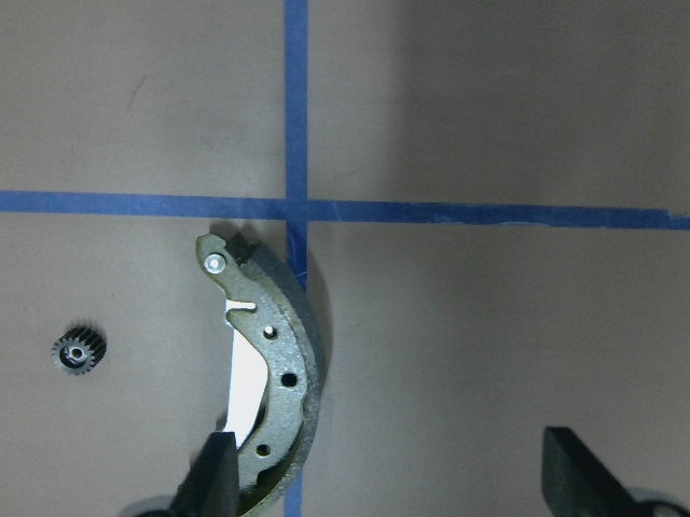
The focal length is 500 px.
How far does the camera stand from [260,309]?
22.9 centimetres

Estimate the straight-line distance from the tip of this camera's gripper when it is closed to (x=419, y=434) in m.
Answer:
0.119

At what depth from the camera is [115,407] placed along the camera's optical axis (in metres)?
0.263

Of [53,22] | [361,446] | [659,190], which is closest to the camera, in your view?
[53,22]

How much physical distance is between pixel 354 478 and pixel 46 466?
6.64 inches

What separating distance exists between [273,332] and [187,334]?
48mm

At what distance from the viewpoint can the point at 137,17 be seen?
209 millimetres

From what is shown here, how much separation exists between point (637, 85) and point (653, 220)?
6.3cm

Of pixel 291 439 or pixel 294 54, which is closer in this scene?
pixel 294 54

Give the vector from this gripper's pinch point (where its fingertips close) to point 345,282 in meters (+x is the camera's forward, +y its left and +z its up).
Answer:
(0.084, 0.014, 0.047)

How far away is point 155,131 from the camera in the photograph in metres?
0.222

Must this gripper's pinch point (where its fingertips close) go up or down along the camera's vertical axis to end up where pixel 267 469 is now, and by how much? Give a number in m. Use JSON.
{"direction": "down", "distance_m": 0.049}

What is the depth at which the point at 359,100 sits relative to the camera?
22.0 centimetres

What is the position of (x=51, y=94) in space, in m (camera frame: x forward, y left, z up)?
(0.217, 0.129, 0.073)

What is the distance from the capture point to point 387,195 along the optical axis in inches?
9.15

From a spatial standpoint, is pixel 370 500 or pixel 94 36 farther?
pixel 370 500

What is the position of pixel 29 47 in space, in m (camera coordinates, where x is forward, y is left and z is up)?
(0.211, 0.135, 0.091)

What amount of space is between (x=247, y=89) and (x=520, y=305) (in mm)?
165

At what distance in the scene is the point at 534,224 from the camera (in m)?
0.238

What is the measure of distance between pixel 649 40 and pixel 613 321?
132 millimetres

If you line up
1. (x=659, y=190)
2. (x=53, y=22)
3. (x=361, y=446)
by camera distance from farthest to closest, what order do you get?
(x=361, y=446), (x=659, y=190), (x=53, y=22)

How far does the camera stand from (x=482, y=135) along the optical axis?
22.5cm

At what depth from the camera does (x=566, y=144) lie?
0.227 m

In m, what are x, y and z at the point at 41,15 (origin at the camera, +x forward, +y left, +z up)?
(0.208, 0.128, 0.103)

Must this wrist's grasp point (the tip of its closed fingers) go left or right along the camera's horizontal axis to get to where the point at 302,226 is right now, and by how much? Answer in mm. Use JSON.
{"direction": "left", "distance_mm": 34}

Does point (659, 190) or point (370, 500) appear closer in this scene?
point (659, 190)

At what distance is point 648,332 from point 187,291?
0.233 metres
